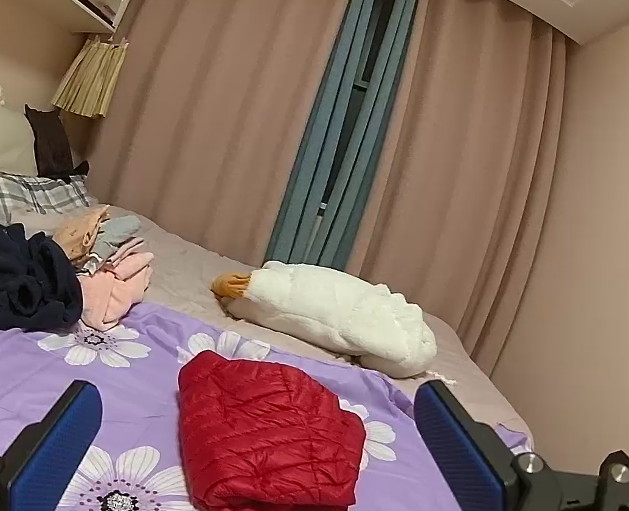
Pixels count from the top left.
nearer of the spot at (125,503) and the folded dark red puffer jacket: the spot at (125,503)
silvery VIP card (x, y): not in frame
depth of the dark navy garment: 0.57 m
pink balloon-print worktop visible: no
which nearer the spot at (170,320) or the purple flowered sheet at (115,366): the purple flowered sheet at (115,366)
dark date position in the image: not in this picture
